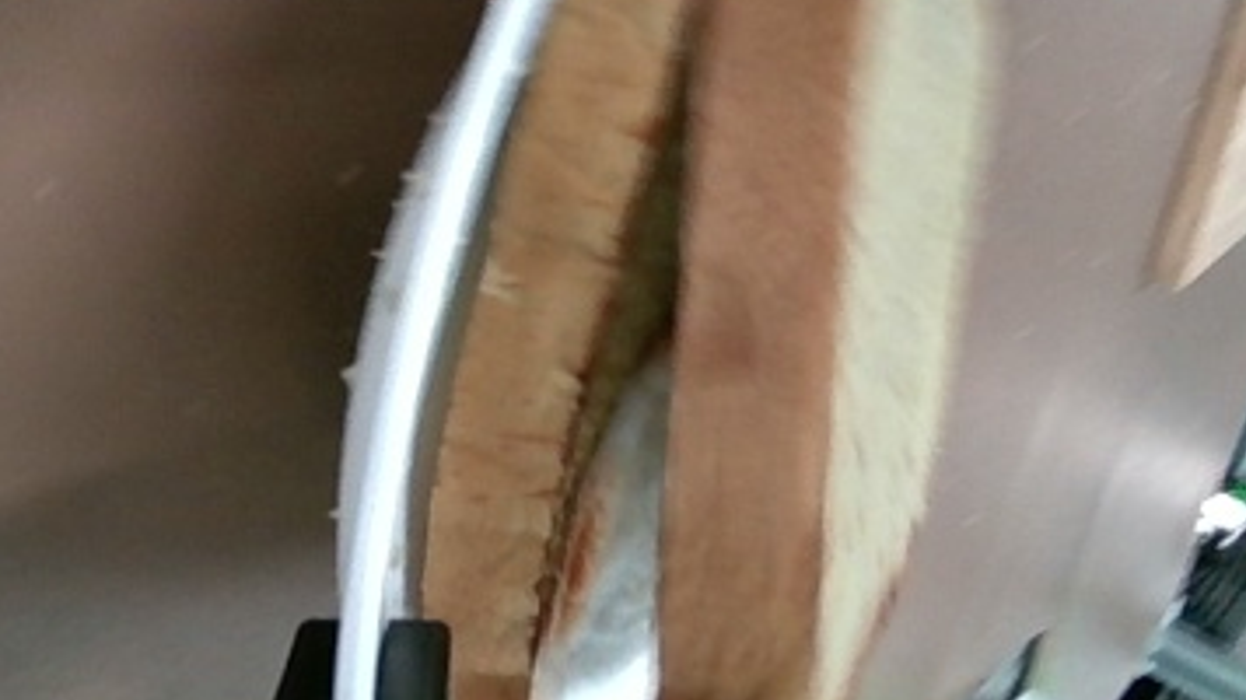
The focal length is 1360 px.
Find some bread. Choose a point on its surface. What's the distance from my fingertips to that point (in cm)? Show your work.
Where the fingertips would meet: pixel (367, 699), depth ~ 16.4 cm
Bread: pixel (575, 278), depth ~ 17.6 cm
Ahead = object depth - fingertip depth = 17.6 - 16.4 = 1.2 cm
Right of the fingertips ~ 2.6 cm
Down from the fingertips ~ -5.0 cm
Straight-line distance = sqrt(ahead**2 + right**2 + down**2) = sqrt(1.2**2 + 2.6**2 + (-5.0)**2) = 5.8 cm
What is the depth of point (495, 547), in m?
0.180
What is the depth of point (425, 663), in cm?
14.7
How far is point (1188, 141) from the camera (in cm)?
63.9
